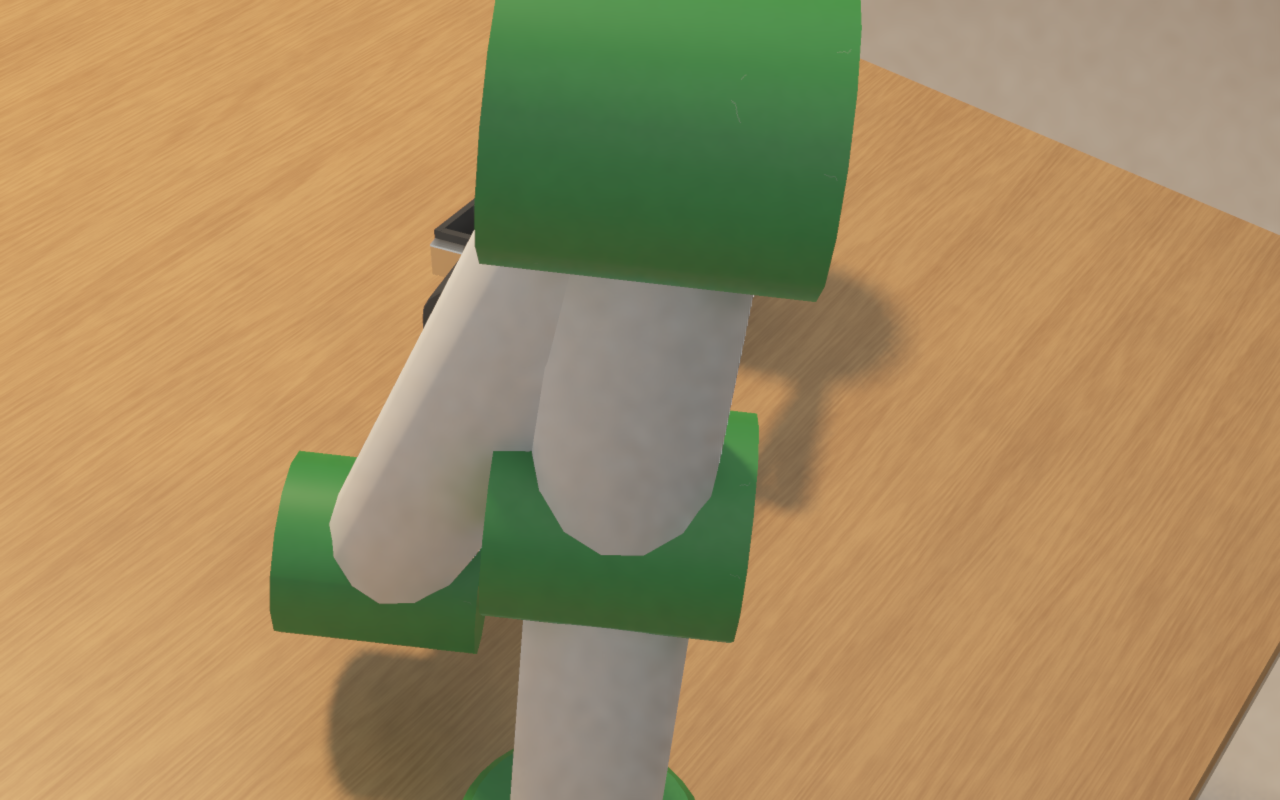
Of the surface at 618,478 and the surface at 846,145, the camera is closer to the surface at 846,145.
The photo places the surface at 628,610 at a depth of 20 in.
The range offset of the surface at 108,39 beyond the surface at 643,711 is 19 in.
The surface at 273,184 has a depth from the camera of 38 in.
